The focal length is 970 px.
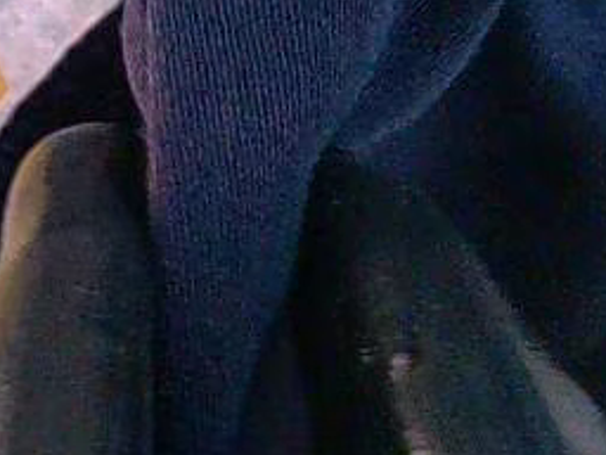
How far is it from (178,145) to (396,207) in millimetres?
18

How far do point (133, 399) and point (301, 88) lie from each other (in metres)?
0.028

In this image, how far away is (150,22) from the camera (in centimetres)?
7.4

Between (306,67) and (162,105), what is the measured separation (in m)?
0.012

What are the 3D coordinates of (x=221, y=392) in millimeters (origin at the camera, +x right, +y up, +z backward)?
(-6, -12, -72)

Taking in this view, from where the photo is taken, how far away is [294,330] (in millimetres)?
77

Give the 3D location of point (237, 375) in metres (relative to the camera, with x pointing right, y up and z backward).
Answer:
(-0.005, -0.011, -0.073)

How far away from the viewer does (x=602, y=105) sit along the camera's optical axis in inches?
5.19

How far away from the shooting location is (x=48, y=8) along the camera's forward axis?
3.323 ft

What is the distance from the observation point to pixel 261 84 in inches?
2.89

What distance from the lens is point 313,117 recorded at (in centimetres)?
7.5

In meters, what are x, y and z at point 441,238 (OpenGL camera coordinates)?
(0.010, -0.001, -0.075)

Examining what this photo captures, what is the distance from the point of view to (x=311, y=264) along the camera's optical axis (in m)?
0.077

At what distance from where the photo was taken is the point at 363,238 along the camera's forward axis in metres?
0.074

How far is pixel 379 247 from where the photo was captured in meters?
0.073
